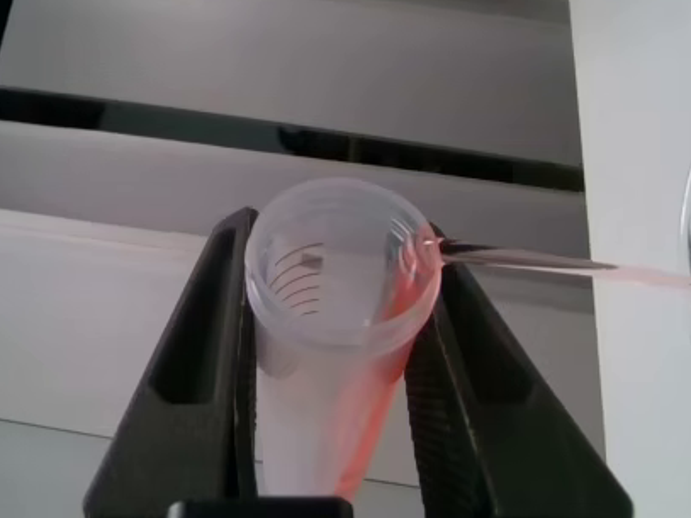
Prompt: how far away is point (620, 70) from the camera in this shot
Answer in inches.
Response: 14.4 inches

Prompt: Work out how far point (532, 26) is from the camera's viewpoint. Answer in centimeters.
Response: 161.4 centimeters

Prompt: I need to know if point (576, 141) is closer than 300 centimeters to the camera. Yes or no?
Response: yes

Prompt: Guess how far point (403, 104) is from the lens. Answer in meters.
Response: 1.557 meters

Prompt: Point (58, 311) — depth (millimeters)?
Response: 915 millimeters

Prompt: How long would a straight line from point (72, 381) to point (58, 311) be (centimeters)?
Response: 15.0 centimeters

